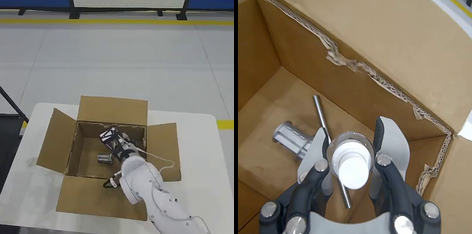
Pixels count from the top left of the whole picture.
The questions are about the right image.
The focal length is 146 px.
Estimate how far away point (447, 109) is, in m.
0.184
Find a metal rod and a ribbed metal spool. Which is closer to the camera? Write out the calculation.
Metal rod: at (320, 114), depth ≈ 29.6 cm
Ribbed metal spool: at (289, 136), depth ≈ 24.1 cm
Compare the depths: 24.1 < 29.6
Closer to the camera: ribbed metal spool
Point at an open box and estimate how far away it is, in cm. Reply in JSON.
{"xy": [378, 39], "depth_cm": 17.3}
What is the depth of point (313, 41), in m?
0.176
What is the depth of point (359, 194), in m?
0.292
